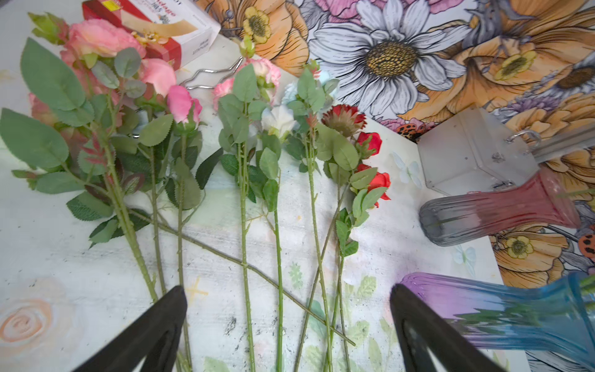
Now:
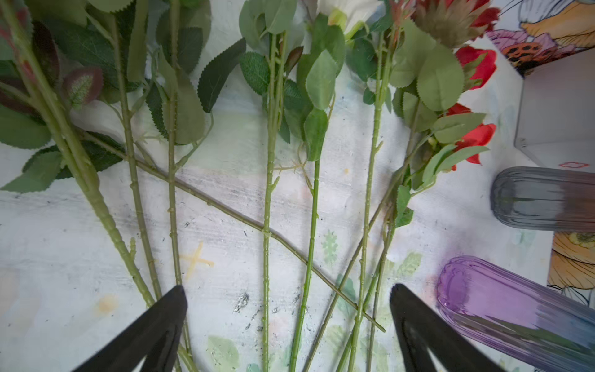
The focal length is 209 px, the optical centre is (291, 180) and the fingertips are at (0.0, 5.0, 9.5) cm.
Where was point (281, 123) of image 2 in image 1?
[248, 190]
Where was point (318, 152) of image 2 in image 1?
[275, 205]
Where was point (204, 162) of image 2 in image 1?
[200, 221]
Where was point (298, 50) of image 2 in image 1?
[253, 149]
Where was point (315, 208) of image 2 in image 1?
[278, 244]
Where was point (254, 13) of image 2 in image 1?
[227, 134]
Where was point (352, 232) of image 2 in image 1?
[312, 262]
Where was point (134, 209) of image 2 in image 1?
[155, 255]
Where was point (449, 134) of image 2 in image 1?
[361, 182]
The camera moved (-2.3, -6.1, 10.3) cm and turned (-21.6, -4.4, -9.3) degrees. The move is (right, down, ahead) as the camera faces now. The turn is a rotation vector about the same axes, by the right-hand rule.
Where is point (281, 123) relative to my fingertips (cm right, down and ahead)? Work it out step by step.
In image 1: (248, 190)
Lens distortion: small, but non-square pixels can throw off triangulation
Estimated depth ≈ 20.4 cm
Right of the camera ≈ -1.0 cm
Down from the camera ≈ -5.2 cm
Offset = (right, down, depth) − fingertips = (-1.0, -5.2, 20.4) − (0.0, 5.0, 9.5) = (-1.0, -10.2, 10.9) cm
Is that point where the fingertips would close? no
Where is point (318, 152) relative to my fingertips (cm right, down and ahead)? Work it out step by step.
In image 1: (275, 205)
Lens distortion: small, but non-square pixels can throw off triangulation
Estimated depth ≈ 21.2 cm
Right of the camera ≈ 2.8 cm
Down from the camera ≈ -2.7 cm
Offset = (right, down, depth) − fingertips = (2.8, -2.7, 21.2) − (0.0, 5.0, 9.5) = (2.8, -7.7, 11.7) cm
Is that point where the fingertips would close? no
